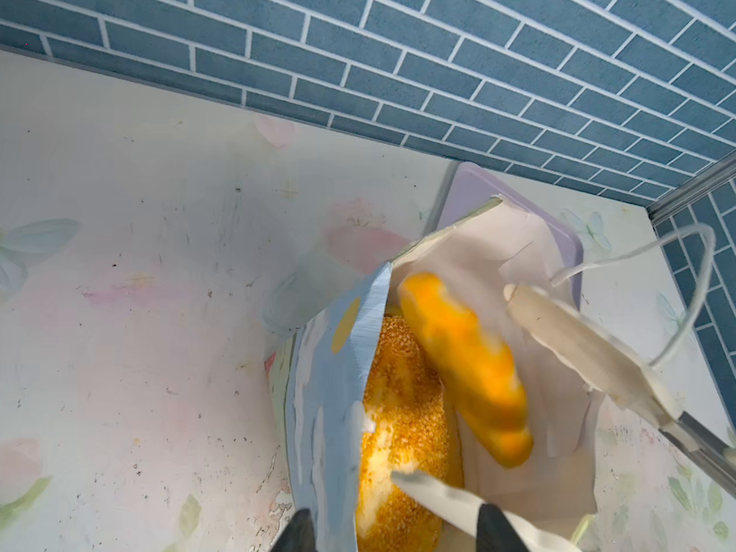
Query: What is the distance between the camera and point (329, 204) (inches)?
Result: 21.4 inches
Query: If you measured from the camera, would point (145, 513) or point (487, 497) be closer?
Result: point (487, 497)
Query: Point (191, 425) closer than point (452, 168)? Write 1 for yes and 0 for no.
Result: 1
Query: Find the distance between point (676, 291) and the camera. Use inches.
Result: 29.9 inches
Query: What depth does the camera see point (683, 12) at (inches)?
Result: 19.1 inches
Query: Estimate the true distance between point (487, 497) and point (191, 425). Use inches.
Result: 11.1 inches
